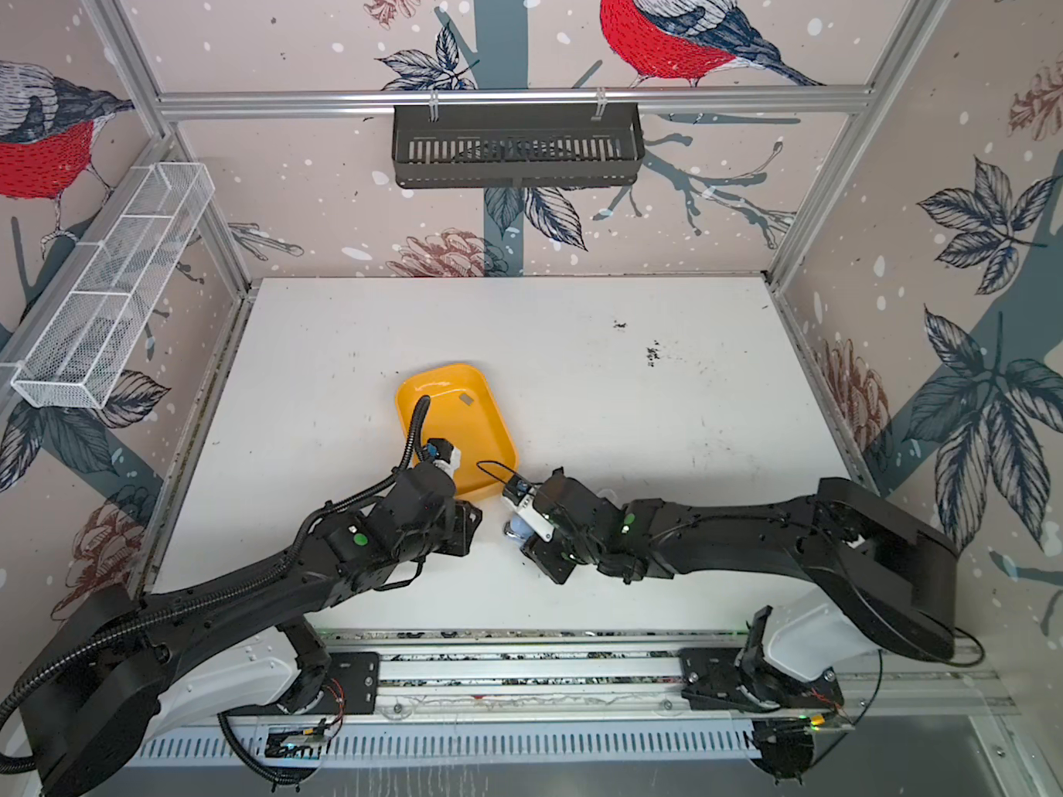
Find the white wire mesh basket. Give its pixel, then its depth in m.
(78, 346), 0.726 m
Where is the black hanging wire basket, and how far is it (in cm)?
(515, 146), 105.8 cm
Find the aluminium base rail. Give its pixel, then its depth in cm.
(536, 698), 73.8 cm
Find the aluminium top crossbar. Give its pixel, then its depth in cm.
(144, 103), 92.6 cm
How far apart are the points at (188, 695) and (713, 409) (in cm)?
88.6
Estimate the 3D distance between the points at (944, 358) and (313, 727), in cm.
99.6
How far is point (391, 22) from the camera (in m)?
0.881
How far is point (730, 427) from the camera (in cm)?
100.9
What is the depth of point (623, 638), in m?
0.812
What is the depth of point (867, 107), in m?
0.939
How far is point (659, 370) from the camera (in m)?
1.086
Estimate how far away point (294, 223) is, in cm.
118.3
